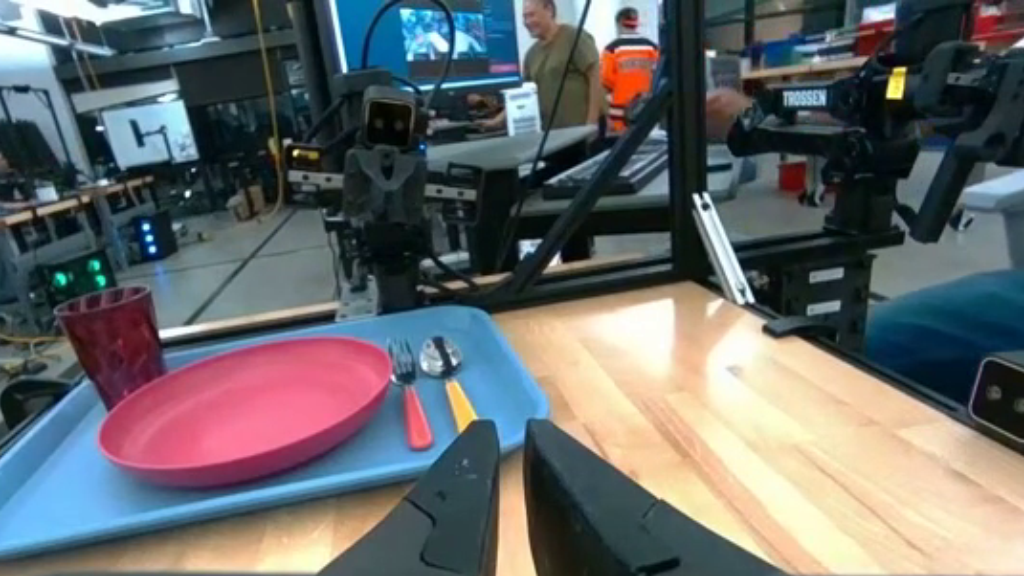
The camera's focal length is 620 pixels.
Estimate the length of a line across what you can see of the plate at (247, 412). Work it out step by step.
True size ≈ 23.7 cm
Edge pixels: (104, 455), (389, 373)
Size in the image = √((389 - 104)² + (455 - 373)²) = 297 px
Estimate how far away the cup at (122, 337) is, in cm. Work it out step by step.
True size ≈ 8.0 cm
Edge pixels: (78, 360), (155, 322)
Size in the image = √((155 - 78)² + (360 - 322)²) = 86 px
Depth = focal length · true size / size in the image = 620 · 8.0 / 86 = 57.7 cm
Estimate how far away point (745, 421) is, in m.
0.45
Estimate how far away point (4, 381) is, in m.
3.51
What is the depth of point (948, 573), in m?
0.30
